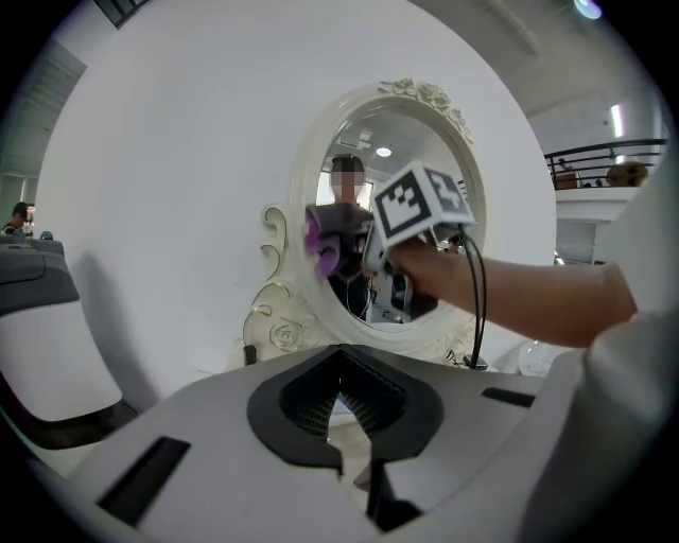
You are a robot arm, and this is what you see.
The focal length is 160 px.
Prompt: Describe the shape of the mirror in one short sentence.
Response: The mirror is oval.

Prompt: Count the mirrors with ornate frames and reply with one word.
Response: One

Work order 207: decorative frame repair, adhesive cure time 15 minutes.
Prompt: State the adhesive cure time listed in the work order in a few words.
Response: 15 minutes

Prompt: In this picture, how far from the camera is the surface at (284, 149), in m? A rough figure will do. Answer in a sentence.
Response: That's 0.23 m.

Prompt: depth from camera for the surface at (292, 373)
Answer in m. A rough figure will do. Tell me briefly.
Response: 0.07 m or so.

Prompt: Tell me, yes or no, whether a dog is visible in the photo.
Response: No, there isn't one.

Prompt: need distance the spot at (334, 228) to the surface at (432, 246)
Answer in m. A rough figure will do. Tell me briefly.
Response: Looks like 0.14 m.

